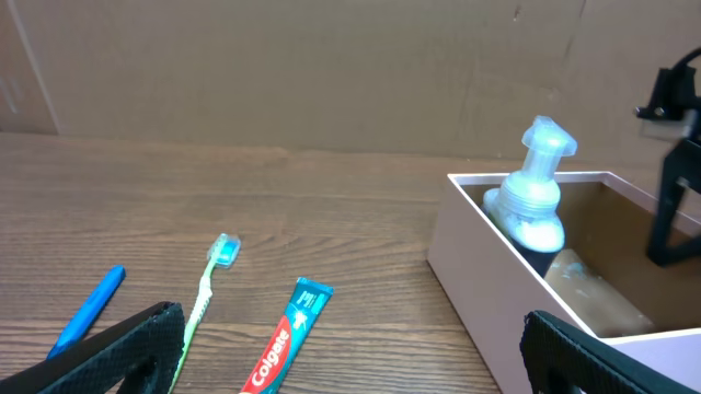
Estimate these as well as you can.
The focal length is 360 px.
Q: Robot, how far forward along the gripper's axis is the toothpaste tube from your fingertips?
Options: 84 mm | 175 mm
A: 175 mm
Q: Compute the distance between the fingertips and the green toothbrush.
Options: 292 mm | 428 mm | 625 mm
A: 292 mm
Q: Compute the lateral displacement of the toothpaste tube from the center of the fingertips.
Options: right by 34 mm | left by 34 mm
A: left by 34 mm
